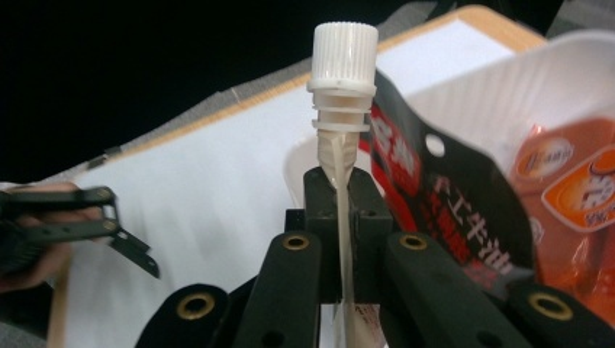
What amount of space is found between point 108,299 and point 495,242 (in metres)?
0.29

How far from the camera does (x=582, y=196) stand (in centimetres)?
17.4

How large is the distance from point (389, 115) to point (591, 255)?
0.12m

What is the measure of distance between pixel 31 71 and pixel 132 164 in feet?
3.00

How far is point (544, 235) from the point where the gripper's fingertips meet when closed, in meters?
0.14

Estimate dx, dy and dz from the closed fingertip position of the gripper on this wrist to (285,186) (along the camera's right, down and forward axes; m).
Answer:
(-0.029, 0.005, 0.183)

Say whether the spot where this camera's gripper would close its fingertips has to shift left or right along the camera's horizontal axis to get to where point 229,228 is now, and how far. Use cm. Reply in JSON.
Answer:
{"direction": "left", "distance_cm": 7.7}

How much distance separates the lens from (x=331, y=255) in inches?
3.22

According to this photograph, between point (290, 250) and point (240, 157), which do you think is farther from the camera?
point (240, 157)

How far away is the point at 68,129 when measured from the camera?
1129 millimetres

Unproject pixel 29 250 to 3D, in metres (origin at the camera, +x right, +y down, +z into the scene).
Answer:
(-0.168, 0.046, 0.190)

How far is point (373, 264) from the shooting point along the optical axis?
78mm

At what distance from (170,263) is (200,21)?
988 mm

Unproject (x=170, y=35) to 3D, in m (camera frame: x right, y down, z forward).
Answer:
(-0.450, -0.455, 1.033)

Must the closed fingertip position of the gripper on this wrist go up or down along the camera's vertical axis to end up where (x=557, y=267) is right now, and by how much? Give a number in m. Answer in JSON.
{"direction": "down", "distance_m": 0.042}

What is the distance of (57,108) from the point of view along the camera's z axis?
41.56 inches

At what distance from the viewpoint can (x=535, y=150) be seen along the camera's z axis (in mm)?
231

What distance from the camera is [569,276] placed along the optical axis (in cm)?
15.6

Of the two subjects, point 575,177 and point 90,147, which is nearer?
point 575,177

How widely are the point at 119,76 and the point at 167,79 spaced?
153 mm

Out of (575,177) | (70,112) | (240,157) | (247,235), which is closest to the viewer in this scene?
(575,177)

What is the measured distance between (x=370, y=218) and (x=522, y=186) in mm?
194

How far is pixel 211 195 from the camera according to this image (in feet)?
1.00

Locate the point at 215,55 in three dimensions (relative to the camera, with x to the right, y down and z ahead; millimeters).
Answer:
(-336, -432, 1154)

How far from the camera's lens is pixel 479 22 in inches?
15.96

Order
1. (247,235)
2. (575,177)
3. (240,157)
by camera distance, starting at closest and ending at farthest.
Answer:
(575,177) → (247,235) → (240,157)

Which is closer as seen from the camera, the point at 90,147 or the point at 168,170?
the point at 168,170
